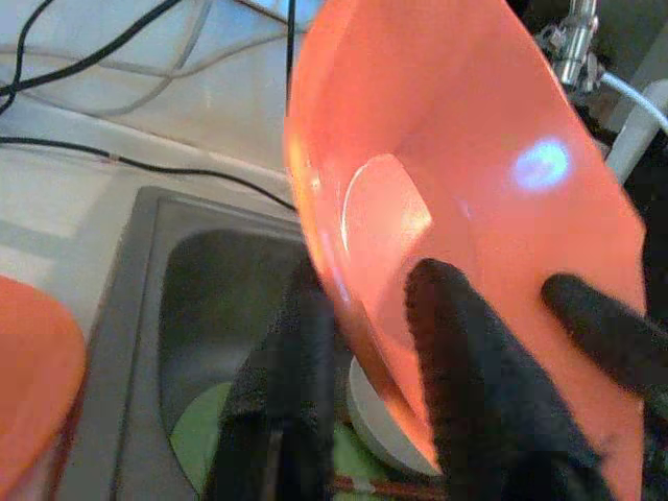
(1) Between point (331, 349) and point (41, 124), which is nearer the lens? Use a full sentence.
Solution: Of point (331, 349) and point (41, 124), the one nearer the lens is point (331, 349).
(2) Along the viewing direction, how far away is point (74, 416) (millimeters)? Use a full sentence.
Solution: Point (74, 416) sits 184 millimetres from the camera.
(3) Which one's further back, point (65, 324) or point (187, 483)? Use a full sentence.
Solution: Of point (65, 324) and point (187, 483), the camera is farther from point (65, 324).
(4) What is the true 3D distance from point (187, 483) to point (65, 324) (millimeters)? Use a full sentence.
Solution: As the crow flies, point (187, 483) to point (65, 324) is 104 millimetres.
